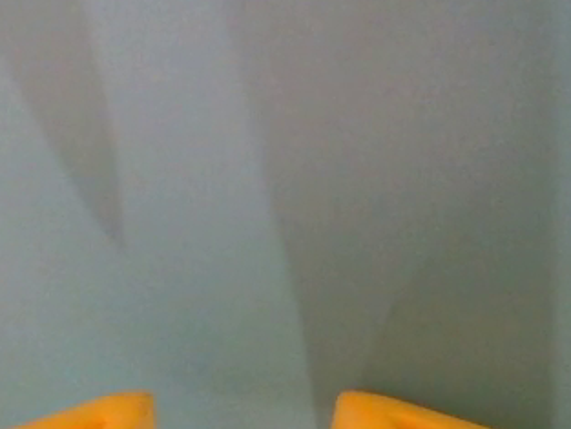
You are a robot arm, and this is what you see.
Looking through the camera, the spot at (192, 340) is about 9.5 cm away.
Seen from the camera, the spot at (487, 333) lies at a depth of 7.9 cm.
A straight line from the spot at (487, 333) to the spot at (223, 17) would be 4.6 cm long.
From where the picture was taken, the spot at (124, 413) is about 8.3 cm away.
